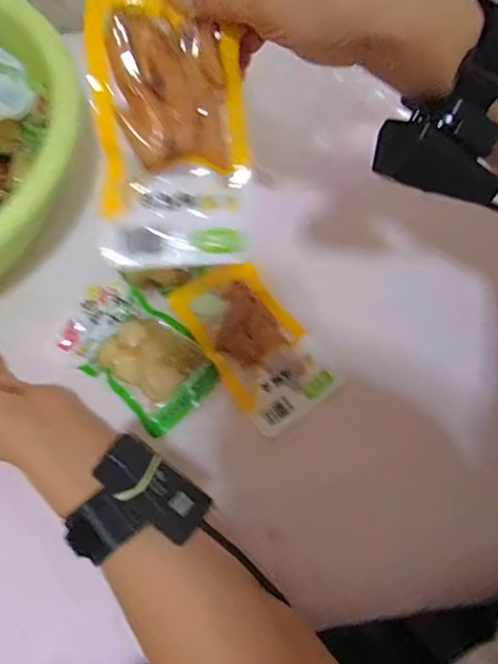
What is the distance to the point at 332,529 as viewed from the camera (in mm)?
379

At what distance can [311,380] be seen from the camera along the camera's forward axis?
0.415 metres

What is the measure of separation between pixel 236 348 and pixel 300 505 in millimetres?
128

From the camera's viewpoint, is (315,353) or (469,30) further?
(315,353)

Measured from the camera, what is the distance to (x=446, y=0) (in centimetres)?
25.2

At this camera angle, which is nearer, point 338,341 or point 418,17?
point 418,17

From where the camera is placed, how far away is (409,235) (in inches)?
18.49

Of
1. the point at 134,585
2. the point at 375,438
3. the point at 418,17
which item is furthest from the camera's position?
the point at 375,438

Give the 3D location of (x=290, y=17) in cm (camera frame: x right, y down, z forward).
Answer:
(1.9, -14.7, 24.3)

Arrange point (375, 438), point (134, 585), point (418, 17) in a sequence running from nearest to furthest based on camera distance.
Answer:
point (418, 17) < point (134, 585) < point (375, 438)

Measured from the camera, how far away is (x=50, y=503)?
1.074ft

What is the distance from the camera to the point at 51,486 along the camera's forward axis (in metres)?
0.328

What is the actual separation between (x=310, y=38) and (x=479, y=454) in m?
0.313

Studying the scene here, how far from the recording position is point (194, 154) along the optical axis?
276 mm

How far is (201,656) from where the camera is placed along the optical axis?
0.302 metres

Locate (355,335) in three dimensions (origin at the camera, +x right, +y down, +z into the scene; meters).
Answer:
(0.088, 0.003, 0.430)

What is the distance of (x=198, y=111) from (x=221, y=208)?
5.1 centimetres

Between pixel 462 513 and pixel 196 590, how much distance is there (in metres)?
0.204

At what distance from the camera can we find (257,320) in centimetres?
42.7

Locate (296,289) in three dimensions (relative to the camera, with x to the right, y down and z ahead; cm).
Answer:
(4.0, -3.6, 44.2)

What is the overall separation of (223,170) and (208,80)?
0.150 ft

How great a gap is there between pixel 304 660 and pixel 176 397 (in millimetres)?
190

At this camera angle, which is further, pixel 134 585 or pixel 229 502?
pixel 229 502
